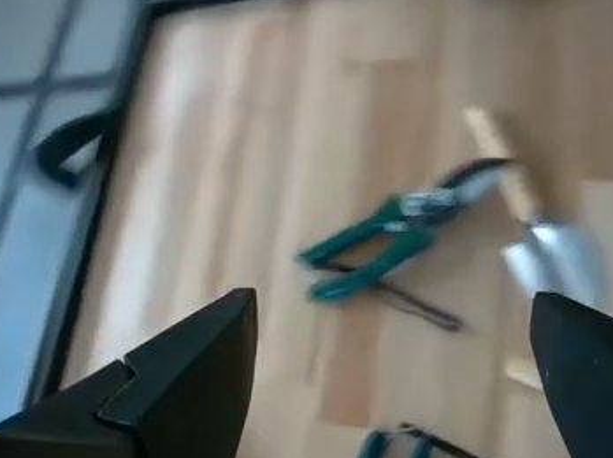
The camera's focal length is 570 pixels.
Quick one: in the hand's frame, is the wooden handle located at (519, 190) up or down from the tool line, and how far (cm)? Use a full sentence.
In the gripper's own frame, the vertical correction needed to align with the wooden handle located at (519, 190) is 5.3 centimetres down.
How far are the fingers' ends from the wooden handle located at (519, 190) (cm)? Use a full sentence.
The wooden handle located at (519, 190) is located 29.8 centimetres from the end effector's fingertips.
